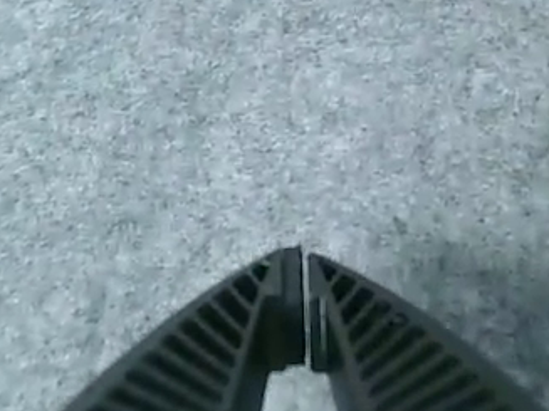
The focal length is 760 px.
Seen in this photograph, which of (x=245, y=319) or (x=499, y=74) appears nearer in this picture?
(x=245, y=319)

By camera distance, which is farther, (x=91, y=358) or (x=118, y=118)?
(x=118, y=118)

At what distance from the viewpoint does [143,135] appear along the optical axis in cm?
20.9

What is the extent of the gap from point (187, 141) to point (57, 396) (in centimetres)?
6.9

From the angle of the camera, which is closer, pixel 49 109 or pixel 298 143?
pixel 298 143

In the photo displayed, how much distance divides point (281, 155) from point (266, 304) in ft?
0.275

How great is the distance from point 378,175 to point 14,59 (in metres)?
0.116

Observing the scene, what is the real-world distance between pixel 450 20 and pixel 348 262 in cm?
7.3

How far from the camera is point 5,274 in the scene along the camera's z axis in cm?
20.3

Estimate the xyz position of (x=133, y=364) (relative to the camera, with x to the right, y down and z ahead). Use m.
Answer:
(-0.018, 0.020, 0.102)

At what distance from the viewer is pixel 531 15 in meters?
0.195

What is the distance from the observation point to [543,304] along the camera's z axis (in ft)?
0.547

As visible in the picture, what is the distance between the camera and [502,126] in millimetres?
185

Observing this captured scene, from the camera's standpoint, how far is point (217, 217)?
194 mm

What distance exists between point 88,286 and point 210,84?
6.2 centimetres

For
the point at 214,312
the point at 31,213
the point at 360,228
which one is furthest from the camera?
the point at 31,213

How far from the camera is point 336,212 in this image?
0.614 ft

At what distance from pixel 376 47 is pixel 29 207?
10.2 cm

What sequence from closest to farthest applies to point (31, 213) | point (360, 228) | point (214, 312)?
point (214, 312) < point (360, 228) < point (31, 213)

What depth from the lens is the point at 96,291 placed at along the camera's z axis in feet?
0.639

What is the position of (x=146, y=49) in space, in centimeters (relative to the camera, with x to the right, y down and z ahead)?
(-3.7, -4.5, 22.0)

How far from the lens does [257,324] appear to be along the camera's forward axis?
11.3 centimetres

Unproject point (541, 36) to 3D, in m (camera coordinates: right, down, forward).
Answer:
(0.070, -0.045, 0.192)
